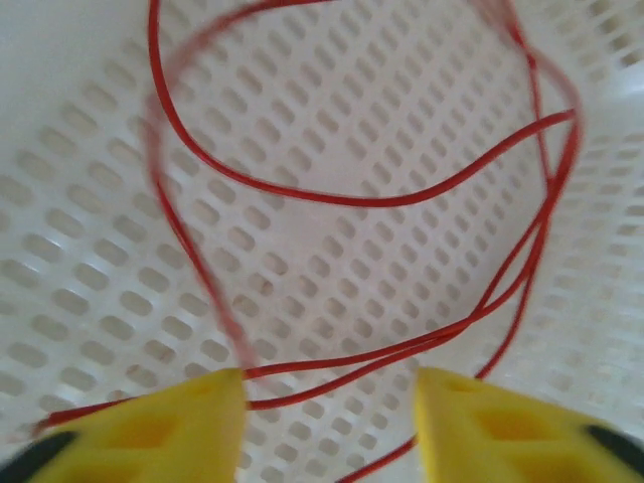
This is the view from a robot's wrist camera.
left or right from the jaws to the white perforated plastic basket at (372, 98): right
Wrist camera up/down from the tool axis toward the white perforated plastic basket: up
